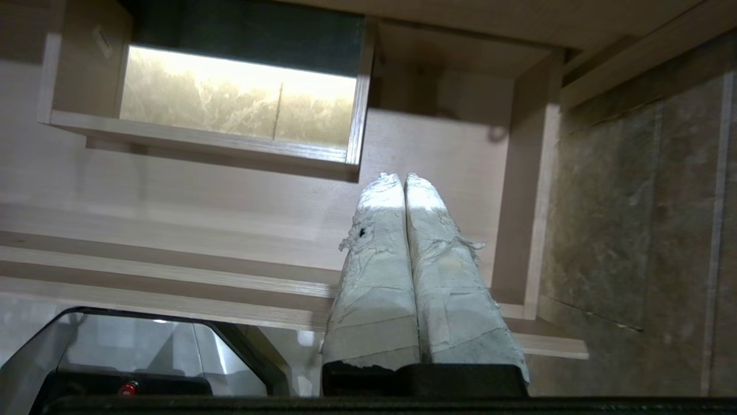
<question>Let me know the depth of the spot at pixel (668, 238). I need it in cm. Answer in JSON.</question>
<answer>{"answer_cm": 43.4}</answer>
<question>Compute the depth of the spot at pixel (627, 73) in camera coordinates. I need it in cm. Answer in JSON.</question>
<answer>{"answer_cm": 48.9}</answer>
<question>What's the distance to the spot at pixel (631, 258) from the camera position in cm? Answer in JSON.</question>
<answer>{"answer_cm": 48.7}</answer>
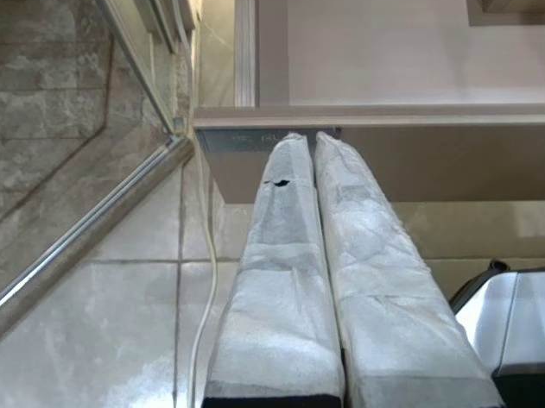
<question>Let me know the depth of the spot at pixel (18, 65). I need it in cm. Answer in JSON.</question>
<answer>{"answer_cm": 82.1}</answer>
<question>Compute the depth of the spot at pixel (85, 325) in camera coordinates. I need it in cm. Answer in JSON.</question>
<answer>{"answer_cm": 75.4}</answer>
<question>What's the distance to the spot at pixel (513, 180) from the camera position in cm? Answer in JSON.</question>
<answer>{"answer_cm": 48.5}</answer>
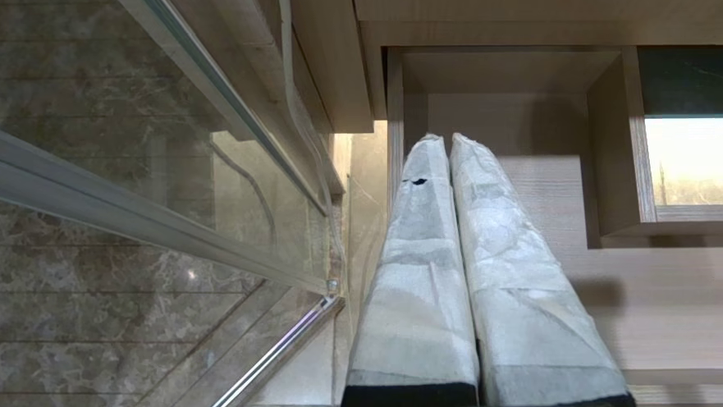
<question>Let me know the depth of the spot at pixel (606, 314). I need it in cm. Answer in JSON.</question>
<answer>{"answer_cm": 62.1}</answer>
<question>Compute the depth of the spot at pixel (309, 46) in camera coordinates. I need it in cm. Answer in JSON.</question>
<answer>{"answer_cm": 52.0}</answer>
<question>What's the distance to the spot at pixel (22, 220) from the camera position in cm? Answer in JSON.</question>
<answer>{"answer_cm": 87.7}</answer>
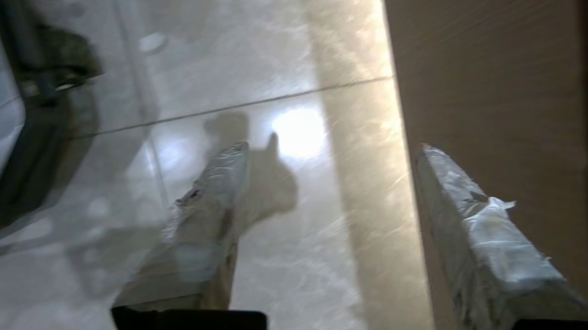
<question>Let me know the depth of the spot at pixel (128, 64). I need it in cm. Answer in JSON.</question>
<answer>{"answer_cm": 60.2}</answer>
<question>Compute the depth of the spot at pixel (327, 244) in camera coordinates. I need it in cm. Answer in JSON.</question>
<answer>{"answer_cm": 66.3}</answer>
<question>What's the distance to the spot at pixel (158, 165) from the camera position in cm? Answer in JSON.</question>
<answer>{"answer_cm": 62.5}</answer>
